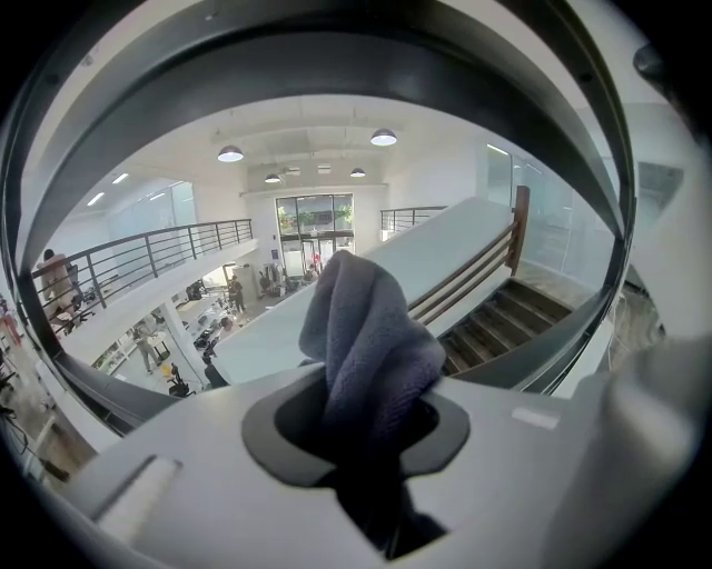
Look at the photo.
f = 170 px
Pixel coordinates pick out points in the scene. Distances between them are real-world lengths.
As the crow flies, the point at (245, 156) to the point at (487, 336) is 21.9 feet.
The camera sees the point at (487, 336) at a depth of 4.5 feet.
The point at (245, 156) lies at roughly 12.1 feet from the camera.
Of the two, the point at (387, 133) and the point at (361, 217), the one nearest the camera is the point at (387, 133).
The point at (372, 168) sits 17.2 feet from the camera.
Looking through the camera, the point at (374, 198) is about 19.5 feet away.
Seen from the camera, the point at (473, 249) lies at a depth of 4.9 feet.
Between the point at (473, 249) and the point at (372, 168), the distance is 17.6 feet.
